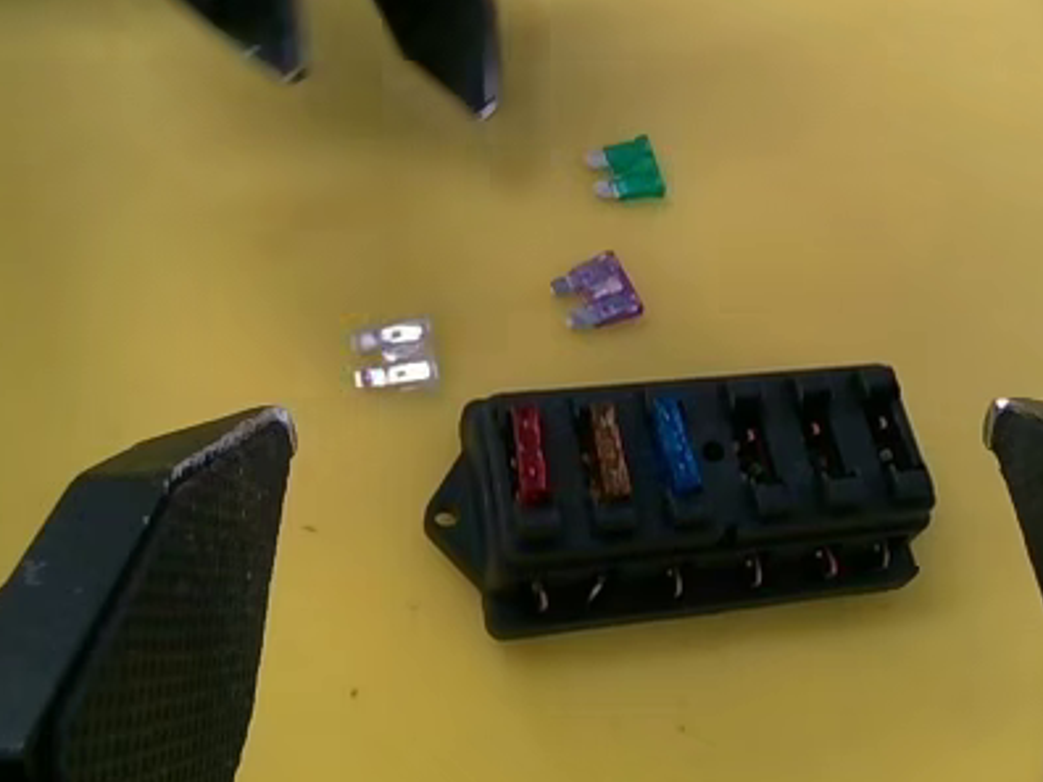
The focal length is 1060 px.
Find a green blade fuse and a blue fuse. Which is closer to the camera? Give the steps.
Green blade fuse: at (636, 177), depth ≈ 27.1 cm
Blue fuse: at (675, 454), depth ≈ 20.1 cm
Compare the depths: 20.1 < 27.1
Answer: blue fuse
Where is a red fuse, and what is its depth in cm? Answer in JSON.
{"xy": [530, 467], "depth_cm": 19.5}
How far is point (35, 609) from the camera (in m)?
0.063
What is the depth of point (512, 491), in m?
0.196
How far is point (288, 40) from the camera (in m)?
0.197
